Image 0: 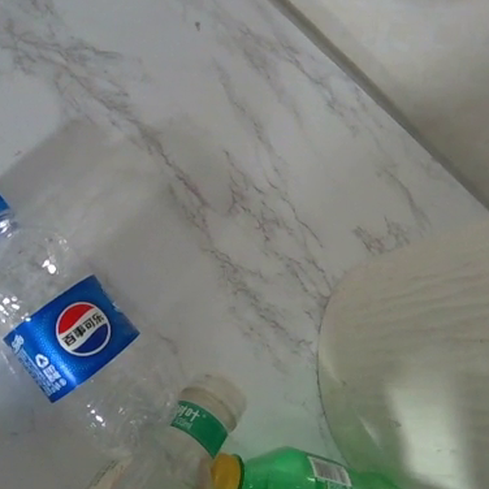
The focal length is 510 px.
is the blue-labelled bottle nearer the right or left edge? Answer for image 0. left
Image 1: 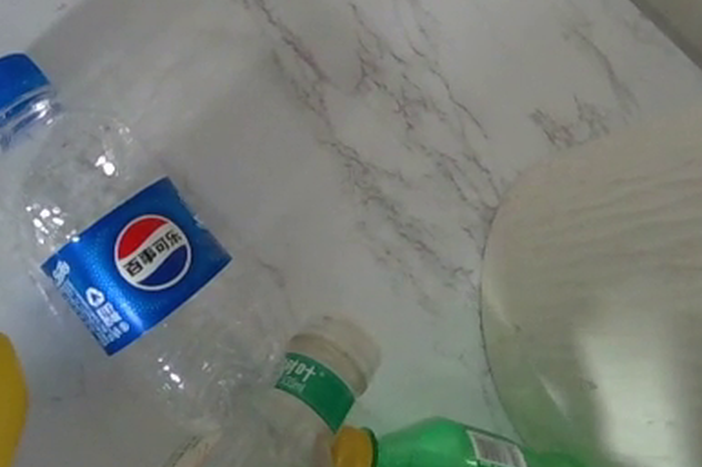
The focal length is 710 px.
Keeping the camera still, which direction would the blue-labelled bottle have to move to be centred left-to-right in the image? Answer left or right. right
